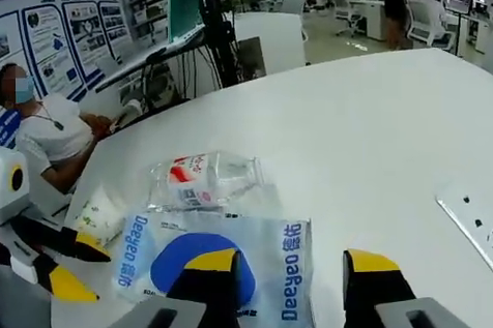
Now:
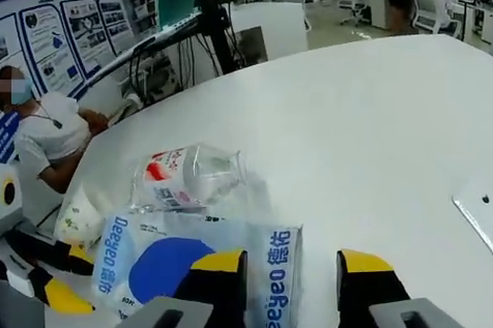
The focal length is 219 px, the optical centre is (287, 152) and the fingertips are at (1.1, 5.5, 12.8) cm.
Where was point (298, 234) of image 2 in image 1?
[308, 226]
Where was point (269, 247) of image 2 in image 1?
[283, 238]
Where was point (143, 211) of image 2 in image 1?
[160, 210]
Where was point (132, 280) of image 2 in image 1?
[153, 274]
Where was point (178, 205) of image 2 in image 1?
[199, 204]
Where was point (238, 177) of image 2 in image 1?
[254, 180]
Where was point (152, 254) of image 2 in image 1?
[173, 248]
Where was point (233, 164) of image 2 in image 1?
[249, 169]
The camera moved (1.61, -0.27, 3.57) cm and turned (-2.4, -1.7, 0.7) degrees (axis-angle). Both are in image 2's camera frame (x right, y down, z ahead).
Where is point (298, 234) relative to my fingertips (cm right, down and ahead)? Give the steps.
Same point in image 1: (308, 226)
Lens distortion: small
Without the rotation = (308, 226) rotated by (2.4, 1.7, -0.7) degrees = (315, 216)
Parallax in y = 216 - 234 = -18 px
Pixels from centre = 216 - 152 = 64 px
Depth = (focal length * move down - pixels from centre * move ahead) / parallax = (219 * (-0.27) - 64 * 3.57) / (-18) = (-59.13 - 228.48) / (-18) = -287.61 / (-18) = 16.0 cm
Right of the camera: about 0.9 cm
Down from the camera: about 6.3 cm
From the fingertips = (right, down, depth) - fingertips = (0.9, 6.3, 16.0) - (1.1, 5.5, 12.8) = (-0.2, 0.8, 3.2) cm
Between the fingers? no
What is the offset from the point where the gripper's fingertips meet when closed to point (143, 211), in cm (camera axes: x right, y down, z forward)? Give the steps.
Same point in image 1: (160, 210)
Lens distortion: too large to triangulate
Depth by eye: about 19.5 cm
Right of the camera: about -15.7 cm
Down from the camera: about 6.5 cm
From the fingertips = (right, down, depth) - fingertips = (-15.7, 6.5, 19.5) - (1.1, 5.5, 12.8) = (-16.8, 1.0, 6.7) cm
Between the fingers? no
